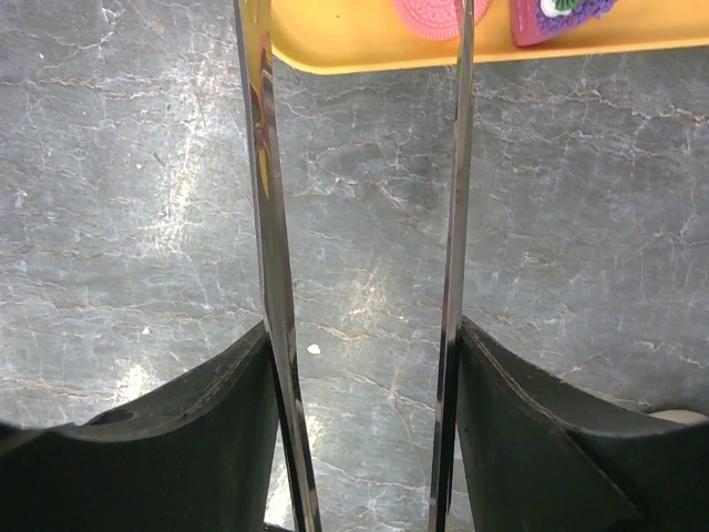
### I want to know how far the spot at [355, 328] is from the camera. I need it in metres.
0.276 m

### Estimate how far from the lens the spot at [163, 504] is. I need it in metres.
0.063 m

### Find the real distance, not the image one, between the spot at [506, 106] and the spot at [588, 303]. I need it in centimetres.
12.0 cm

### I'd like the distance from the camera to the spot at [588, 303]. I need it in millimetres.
265 mm

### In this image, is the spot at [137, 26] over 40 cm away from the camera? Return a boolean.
False

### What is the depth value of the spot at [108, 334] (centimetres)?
28.3 cm

